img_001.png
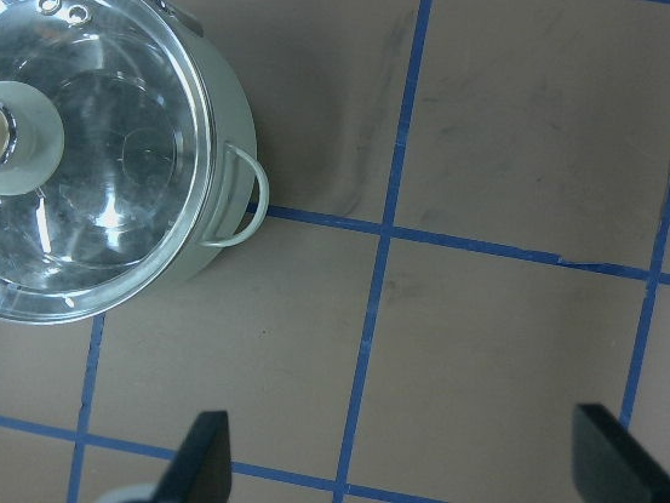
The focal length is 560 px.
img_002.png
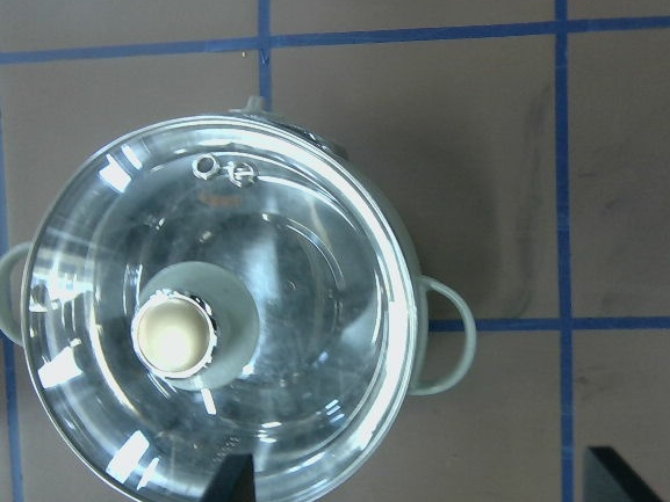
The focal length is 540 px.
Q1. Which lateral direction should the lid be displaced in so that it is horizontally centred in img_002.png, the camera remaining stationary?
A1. right

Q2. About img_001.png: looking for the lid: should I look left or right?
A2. left

